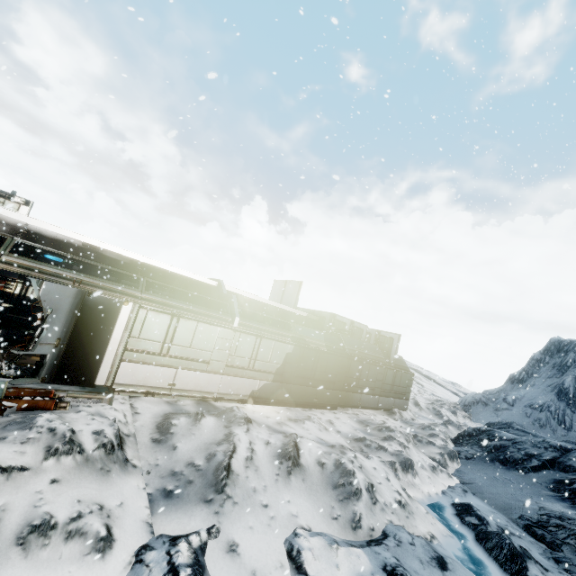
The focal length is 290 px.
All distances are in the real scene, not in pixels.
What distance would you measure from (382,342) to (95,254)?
1731cm

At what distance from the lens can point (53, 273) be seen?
27.5ft

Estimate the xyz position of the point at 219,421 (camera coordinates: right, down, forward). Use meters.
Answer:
(-2.10, 4.08, 8.78)

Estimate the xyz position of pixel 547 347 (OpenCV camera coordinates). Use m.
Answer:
(27.92, 6.44, 30.97)

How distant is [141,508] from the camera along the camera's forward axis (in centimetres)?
566

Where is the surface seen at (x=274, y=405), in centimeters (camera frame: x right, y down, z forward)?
(-62, 522, 1280)

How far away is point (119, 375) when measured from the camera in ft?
29.8

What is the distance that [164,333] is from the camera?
9852 mm

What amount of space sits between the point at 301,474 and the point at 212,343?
5.33 metres

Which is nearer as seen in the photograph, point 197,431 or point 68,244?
point 197,431

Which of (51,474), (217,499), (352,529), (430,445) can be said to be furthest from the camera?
(430,445)

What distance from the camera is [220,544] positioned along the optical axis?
17.9 feet

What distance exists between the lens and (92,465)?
5.77 metres

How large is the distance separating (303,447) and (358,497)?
1.99 meters

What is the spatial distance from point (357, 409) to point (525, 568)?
10.1 meters

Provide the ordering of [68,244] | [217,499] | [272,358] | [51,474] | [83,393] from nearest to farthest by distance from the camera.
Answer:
[51,474], [217,499], [83,393], [68,244], [272,358]

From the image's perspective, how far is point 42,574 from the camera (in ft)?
13.3

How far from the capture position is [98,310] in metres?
8.80

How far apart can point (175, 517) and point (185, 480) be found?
83 cm

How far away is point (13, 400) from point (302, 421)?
880 centimetres

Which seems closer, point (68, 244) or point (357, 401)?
point (68, 244)

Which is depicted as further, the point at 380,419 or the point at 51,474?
the point at 380,419

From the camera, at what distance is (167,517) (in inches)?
224
